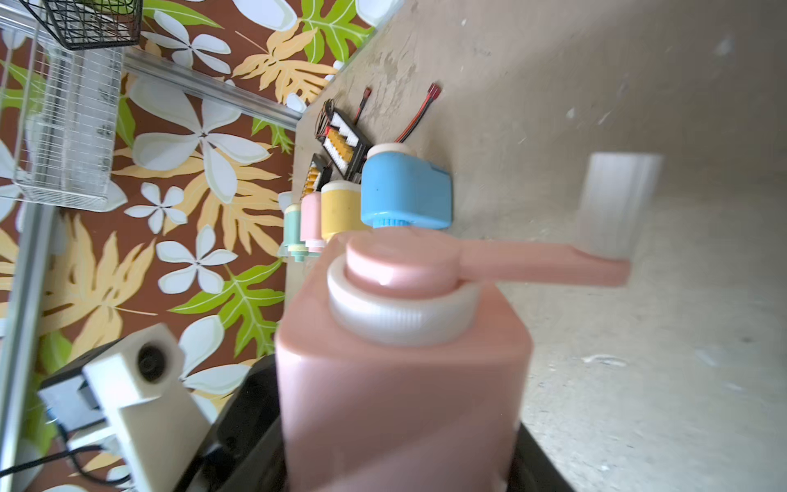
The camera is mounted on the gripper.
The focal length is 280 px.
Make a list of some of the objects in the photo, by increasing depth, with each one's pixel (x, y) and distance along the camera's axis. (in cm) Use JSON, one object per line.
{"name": "blue plastic bottle", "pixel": [399, 187], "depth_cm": 23.7}
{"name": "yellow plastic bottle", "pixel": [341, 200], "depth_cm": 31.2}
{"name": "small pink bottle", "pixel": [310, 224], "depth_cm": 37.1}

